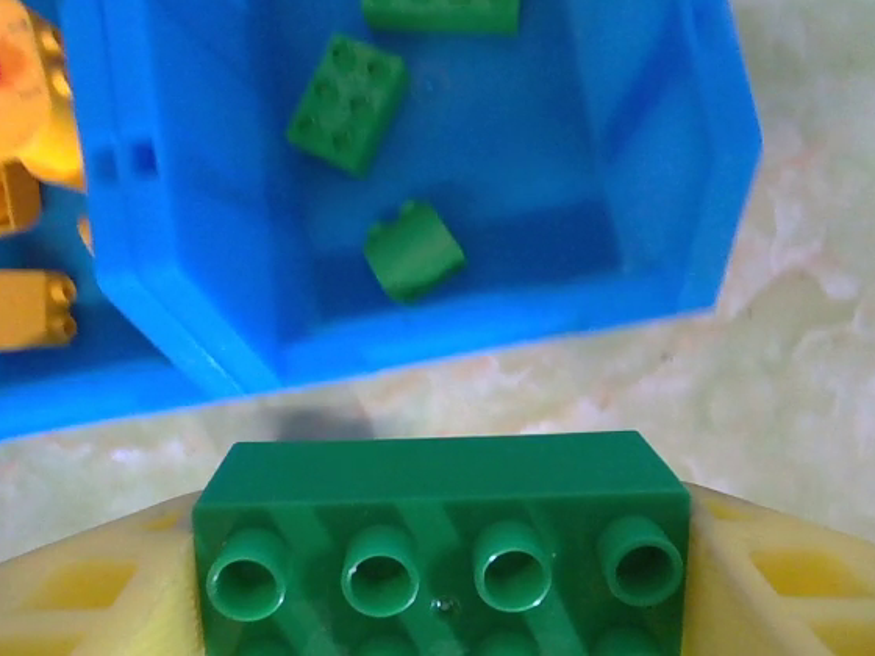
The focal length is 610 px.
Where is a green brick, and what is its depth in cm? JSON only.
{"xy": [536, 545], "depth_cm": 7.1}
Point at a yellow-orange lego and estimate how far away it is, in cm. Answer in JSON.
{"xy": [5, 311], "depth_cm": 24.6}
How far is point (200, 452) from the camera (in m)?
0.262
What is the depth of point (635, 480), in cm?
7.5
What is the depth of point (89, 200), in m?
0.154
